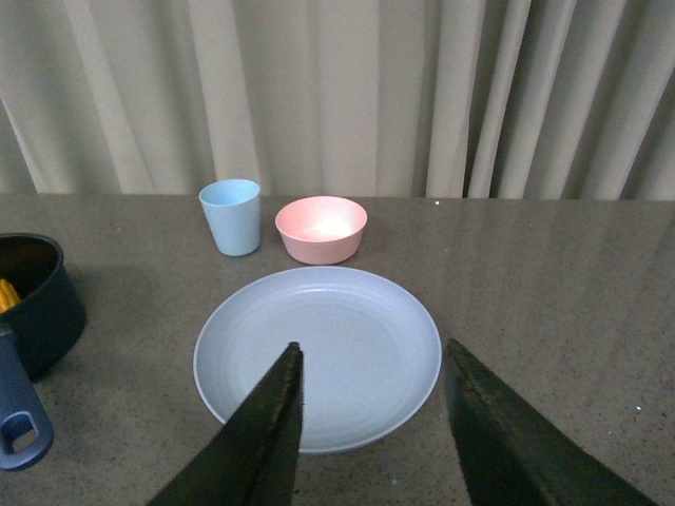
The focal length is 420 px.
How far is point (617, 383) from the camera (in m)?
0.380
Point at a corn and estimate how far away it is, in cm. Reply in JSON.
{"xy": [5, 292], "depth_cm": 44.2}
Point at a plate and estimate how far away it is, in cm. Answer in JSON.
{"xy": [369, 339], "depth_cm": 41.9}
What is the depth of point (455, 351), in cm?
9.5
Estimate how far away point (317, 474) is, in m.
0.313
